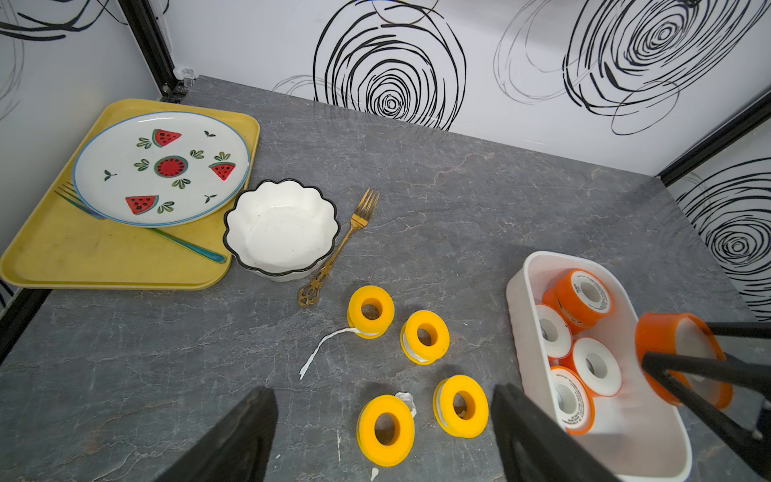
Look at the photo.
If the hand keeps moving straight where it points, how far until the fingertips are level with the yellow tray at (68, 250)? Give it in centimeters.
about 21.6 cm

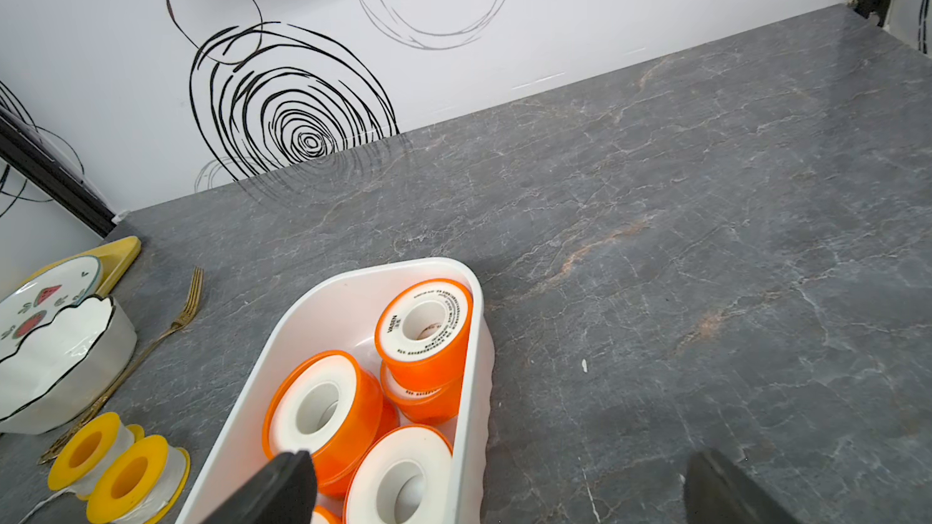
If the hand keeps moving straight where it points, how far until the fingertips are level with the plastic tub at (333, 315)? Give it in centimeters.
about 20.6 cm

